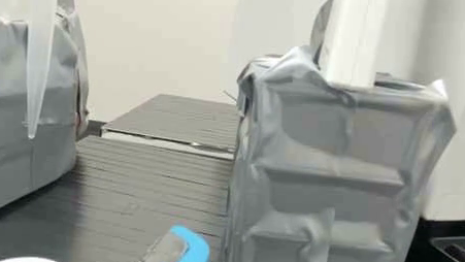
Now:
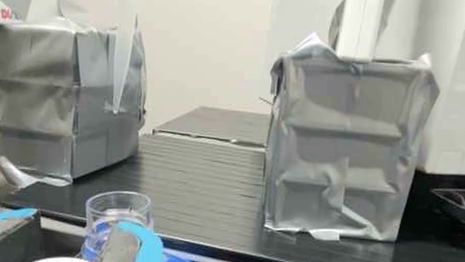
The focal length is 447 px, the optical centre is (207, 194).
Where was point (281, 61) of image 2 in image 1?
[251, 78]
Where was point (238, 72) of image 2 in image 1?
[203, 52]
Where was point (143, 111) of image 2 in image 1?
[85, 113]
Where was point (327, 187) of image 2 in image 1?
[307, 244]
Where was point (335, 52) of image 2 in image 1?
[323, 75]
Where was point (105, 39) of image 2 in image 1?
[23, 32]
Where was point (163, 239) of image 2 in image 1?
out of view
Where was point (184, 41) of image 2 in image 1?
[143, 16]
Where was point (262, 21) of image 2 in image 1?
out of view
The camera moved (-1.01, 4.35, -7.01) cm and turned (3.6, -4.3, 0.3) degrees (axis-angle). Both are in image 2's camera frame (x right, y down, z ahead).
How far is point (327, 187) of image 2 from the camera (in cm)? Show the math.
Match in image 1: (307, 244)
Lens distortion: small
Corrected for the turn = (307, 244) rotated by (-3.6, 4.3, -0.3) degrees = (344, 273)
Shift in y = 273 − 187 = 86 px
Pixels from centre = 273 − 194 = 79 px
Depth = (focal length × move down − pixels from centre × move ahead) ÷ shift = (447 × 4.35 − 79 × (-7.01)) ÷ 86 = (1944.45 − (-553.79)) ÷ 86 = 2498.24 ÷ 86 = 29.0 cm
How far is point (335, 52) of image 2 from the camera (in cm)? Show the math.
Match in image 1: (323, 75)
Lens distortion: small
Corrected for the turn = (323, 75) rotated by (-3.6, 4.3, -0.3) degrees = (357, 102)
Shift in y = 102 − 52 = 50 px
Pixels from centre = 102 − 194 = -92 px
Depth = (focal length × move down − pixels from centre × move ahead) ÷ shift = (447 × 4.35 − (-92) × (-7.01)) ÷ 50 = (1944.45 − 644.92) ÷ 50 = 1299.53 ÷ 50 = 26.0 cm
